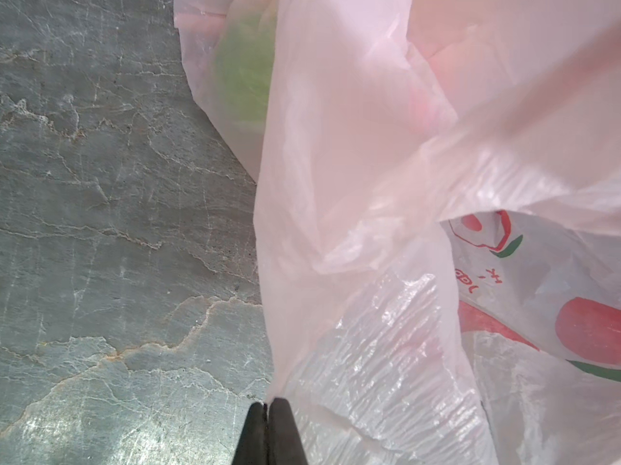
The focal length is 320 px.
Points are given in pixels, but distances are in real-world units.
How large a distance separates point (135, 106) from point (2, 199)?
94 millimetres

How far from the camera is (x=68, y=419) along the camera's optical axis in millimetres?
164

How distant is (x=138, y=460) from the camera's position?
0.581 feet

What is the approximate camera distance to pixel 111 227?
0.187m

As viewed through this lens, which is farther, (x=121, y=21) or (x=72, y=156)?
(x=121, y=21)

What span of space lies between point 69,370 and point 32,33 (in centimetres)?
19.3

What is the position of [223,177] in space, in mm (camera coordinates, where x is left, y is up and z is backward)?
(62, 36, -223)

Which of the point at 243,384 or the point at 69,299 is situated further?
the point at 243,384

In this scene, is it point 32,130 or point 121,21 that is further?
point 121,21

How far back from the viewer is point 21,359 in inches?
6.22

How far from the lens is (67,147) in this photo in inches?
7.16

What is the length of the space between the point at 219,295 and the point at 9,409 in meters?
0.126

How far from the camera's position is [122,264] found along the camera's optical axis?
0.613ft

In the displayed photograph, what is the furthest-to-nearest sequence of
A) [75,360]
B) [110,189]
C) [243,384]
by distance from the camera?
1. [243,384]
2. [110,189]
3. [75,360]

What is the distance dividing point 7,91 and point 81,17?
0.214 feet

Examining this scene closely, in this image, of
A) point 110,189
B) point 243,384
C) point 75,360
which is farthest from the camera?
point 243,384

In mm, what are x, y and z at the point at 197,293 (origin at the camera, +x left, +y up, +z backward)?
(75, -37, -205)

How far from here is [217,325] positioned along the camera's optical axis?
208 millimetres

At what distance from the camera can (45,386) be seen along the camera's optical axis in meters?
0.161

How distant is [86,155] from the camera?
7.32 inches

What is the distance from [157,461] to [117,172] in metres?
0.169

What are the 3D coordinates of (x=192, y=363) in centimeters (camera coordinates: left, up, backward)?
(7.6, -7.9, -19.7)
